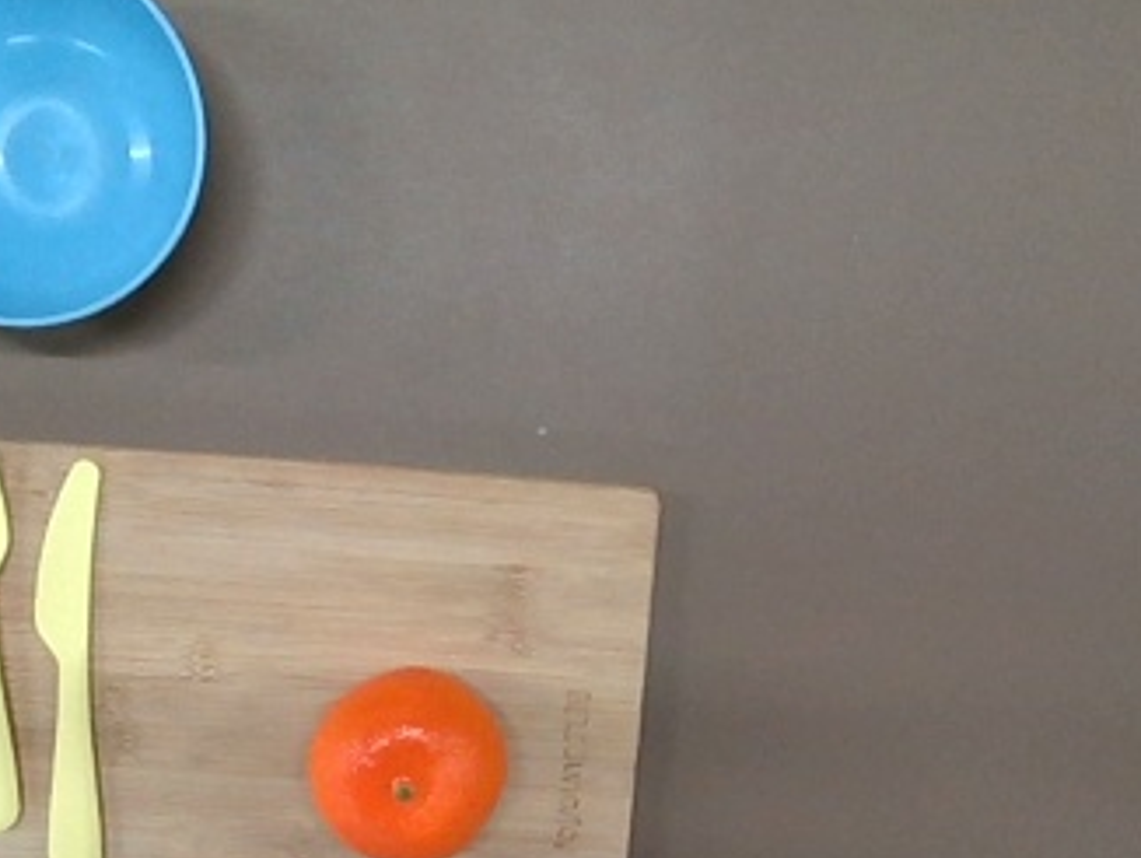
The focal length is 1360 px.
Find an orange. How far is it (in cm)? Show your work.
Location: (411, 754)
Opposite edges: (309, 765), (505, 765)
Size in the image = 505 − 309 = 196 px
Real size ≈ 7.4 cm
Distance = focal length × real size ÷ size in the image = 1360 × 7.4 ÷ 196 = 51.3 cm
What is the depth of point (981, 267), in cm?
55.0
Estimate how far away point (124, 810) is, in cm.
55.9
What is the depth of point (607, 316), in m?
0.548
